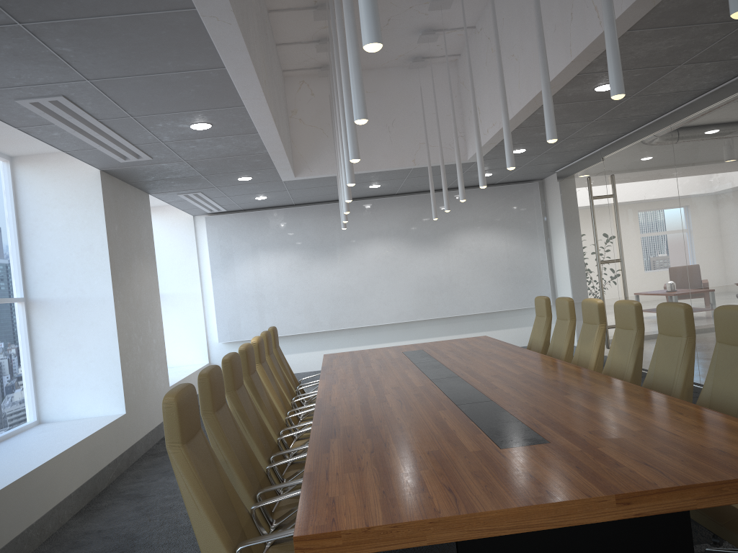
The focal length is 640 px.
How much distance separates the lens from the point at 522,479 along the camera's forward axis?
279 centimetres

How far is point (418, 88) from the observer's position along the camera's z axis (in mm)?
9598

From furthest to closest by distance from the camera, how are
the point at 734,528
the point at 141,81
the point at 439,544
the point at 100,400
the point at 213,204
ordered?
1. the point at 213,204
2. the point at 100,400
3. the point at 141,81
4. the point at 439,544
5. the point at 734,528

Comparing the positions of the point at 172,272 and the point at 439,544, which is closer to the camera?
the point at 439,544

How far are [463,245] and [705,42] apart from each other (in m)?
7.48

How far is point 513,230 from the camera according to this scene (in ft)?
41.6

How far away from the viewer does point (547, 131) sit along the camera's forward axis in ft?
14.0

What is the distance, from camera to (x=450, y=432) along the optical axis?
3755 millimetres

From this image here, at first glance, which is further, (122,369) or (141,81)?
(122,369)

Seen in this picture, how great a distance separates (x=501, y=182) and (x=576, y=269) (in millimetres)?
2357

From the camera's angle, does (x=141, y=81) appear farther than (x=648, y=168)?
No

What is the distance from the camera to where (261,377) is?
622 cm

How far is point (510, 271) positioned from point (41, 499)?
941cm

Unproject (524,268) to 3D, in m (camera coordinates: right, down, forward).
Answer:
(3.08, -0.15, 12.68)

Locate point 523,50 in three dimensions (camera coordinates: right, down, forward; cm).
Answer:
(159, -232, 657)

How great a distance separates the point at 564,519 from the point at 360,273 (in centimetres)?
1012

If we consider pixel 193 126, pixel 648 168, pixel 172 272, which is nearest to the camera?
pixel 193 126

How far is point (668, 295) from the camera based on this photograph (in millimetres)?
8444

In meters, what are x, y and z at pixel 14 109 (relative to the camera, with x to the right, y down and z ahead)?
(-2.81, -1.33, 5.07)

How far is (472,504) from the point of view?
8.39ft

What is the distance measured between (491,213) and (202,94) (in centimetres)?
835

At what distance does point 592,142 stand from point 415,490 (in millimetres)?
7828

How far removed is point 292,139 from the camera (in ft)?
31.1
